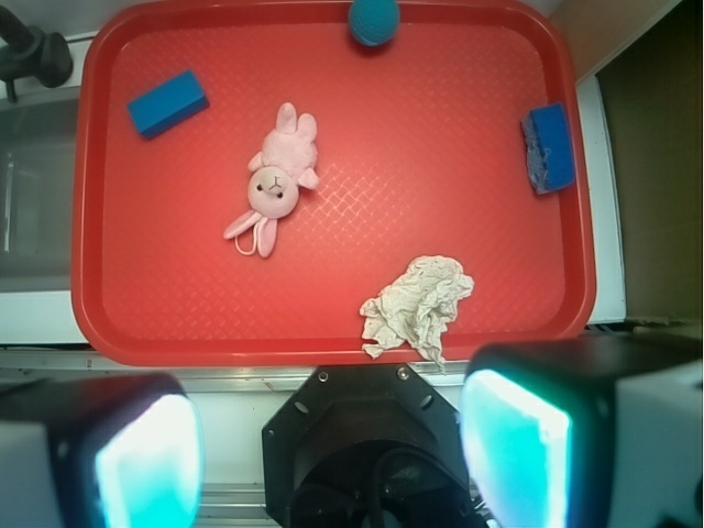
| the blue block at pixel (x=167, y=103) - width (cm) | 3.3 |
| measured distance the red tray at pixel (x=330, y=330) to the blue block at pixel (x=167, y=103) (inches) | 8.6 |
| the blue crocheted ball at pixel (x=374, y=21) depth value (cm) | 27.0 |
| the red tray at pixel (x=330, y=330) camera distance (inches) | 11.0 |
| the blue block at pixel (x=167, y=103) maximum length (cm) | 6.0 |
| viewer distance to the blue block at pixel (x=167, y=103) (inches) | 10.8 |
